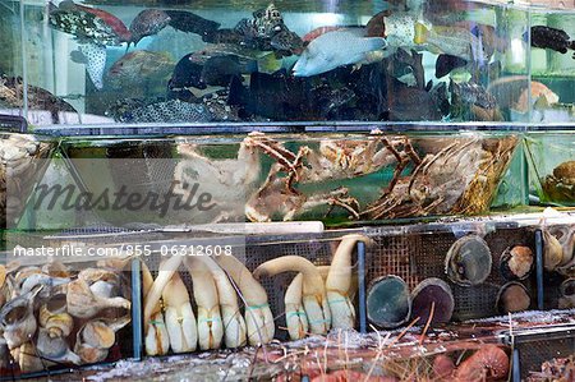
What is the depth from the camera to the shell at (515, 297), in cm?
299.4
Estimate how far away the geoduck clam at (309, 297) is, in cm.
266.8
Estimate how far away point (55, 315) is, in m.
2.342
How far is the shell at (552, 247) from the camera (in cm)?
306.4
